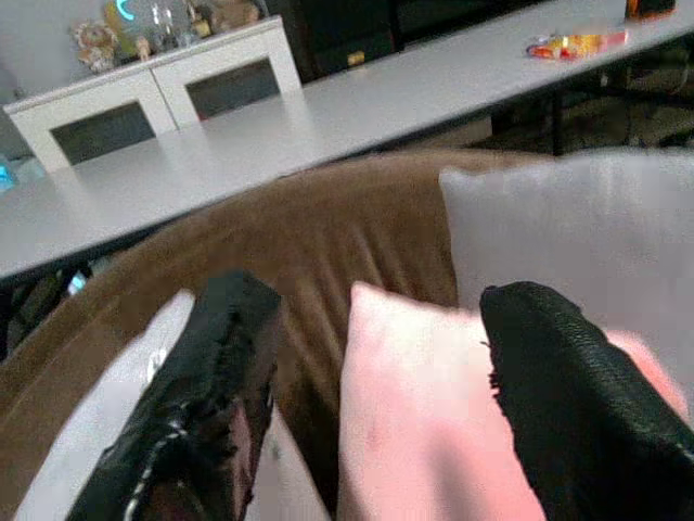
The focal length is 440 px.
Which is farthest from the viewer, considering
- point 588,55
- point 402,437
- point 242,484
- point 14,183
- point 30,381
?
point 14,183

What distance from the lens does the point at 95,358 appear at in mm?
440

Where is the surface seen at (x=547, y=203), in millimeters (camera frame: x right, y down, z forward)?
(150, -40, 331)

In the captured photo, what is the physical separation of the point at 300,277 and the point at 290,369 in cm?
10.1

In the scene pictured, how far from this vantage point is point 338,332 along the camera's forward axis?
48.9 centimetres

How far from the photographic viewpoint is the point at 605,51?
2.385 feet

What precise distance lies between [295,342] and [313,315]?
0.117 ft

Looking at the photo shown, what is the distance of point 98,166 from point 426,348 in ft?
3.119

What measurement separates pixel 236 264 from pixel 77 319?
170mm

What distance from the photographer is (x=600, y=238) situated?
299 millimetres

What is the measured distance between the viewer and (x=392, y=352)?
1.066 feet

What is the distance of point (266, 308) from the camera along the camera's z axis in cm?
8.3

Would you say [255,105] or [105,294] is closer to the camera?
[105,294]

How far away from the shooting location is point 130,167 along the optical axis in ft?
2.880

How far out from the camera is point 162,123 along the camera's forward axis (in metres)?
1.098

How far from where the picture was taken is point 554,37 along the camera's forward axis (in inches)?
35.28

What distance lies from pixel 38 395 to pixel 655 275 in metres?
0.518

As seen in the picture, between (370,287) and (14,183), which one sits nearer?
(370,287)

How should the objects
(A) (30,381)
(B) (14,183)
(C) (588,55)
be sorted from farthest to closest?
1. (B) (14,183)
2. (C) (588,55)
3. (A) (30,381)

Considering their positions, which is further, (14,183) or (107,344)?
(14,183)

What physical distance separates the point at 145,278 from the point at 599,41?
2.758 feet

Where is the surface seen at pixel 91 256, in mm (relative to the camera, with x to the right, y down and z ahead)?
(-330, 0, 565)

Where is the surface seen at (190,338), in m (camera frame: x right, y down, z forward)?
(-0.024, 0.013, 0.068)
